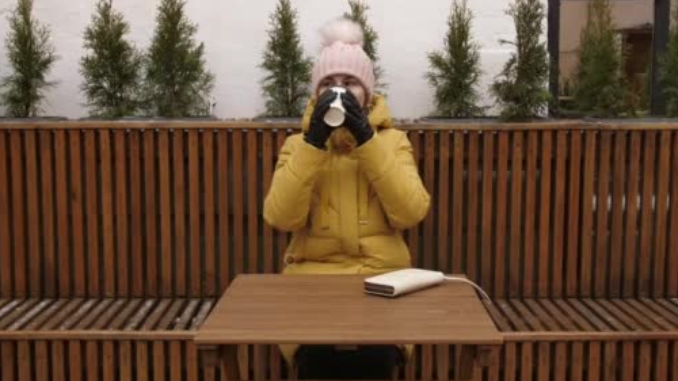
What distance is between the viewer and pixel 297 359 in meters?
2.84

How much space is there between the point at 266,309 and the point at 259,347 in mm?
1132

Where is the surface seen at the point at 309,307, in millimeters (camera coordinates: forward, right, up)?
(2281, -79, -315)

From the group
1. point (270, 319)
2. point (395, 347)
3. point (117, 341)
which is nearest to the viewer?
point (270, 319)

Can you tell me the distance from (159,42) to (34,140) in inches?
29.2

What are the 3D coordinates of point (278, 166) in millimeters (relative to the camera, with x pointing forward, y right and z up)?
(2996, -215, 87)

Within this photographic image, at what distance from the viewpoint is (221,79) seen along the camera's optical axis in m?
4.33

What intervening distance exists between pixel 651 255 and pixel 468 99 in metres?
1.10

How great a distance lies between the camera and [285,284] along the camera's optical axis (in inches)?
100

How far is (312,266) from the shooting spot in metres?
2.94

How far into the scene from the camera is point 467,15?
4.21 m

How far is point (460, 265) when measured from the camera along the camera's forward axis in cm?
381

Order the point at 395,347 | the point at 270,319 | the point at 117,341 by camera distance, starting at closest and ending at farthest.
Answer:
the point at 270,319
the point at 395,347
the point at 117,341

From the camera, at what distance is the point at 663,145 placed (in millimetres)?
3762

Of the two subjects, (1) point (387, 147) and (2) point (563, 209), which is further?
(2) point (563, 209)

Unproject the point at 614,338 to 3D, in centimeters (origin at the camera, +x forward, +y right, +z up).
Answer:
(327, 107, -57)

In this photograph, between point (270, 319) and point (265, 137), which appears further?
point (265, 137)

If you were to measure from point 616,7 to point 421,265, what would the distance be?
6.06 feet

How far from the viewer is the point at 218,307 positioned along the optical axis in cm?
229

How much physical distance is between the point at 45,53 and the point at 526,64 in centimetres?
234

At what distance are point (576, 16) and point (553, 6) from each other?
14cm

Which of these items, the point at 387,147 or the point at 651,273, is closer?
the point at 387,147

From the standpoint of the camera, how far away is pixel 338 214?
9.46 ft
